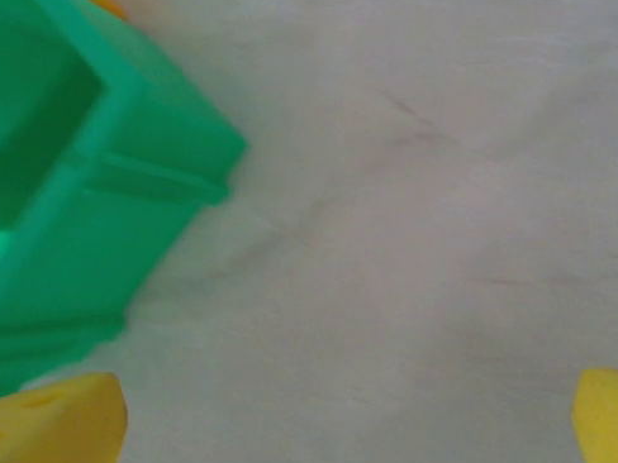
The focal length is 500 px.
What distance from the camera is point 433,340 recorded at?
0.179 meters

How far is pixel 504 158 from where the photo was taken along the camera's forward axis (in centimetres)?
17.3

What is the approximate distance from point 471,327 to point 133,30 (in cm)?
21.3

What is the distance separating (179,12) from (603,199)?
0.222m

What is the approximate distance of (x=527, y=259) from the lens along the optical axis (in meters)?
0.166

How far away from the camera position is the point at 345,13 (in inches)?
8.29

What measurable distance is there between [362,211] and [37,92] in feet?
0.592

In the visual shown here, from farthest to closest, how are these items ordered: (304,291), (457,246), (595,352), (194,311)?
(194,311)
(304,291)
(457,246)
(595,352)

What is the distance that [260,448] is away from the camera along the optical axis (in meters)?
0.210

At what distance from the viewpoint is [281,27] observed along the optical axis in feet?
0.743

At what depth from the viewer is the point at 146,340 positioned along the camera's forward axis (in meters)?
0.246

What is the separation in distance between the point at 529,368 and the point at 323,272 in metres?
0.083

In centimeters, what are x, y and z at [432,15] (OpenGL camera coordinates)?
(4.9, 8.6, -19.1)

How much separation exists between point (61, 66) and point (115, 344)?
143 millimetres

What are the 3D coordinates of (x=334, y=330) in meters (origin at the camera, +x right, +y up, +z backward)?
(0.010, -0.039, -0.197)

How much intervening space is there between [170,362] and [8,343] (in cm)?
6.6

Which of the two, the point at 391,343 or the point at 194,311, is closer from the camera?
the point at 391,343

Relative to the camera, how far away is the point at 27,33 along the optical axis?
232mm

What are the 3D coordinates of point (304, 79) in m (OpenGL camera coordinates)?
(-0.002, 0.067, -0.217)

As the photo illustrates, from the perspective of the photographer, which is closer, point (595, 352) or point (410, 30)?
point (595, 352)

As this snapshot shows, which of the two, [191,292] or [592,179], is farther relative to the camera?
[191,292]

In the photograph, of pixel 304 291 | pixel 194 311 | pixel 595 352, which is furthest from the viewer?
pixel 194 311

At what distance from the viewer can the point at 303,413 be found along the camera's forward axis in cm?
20.0
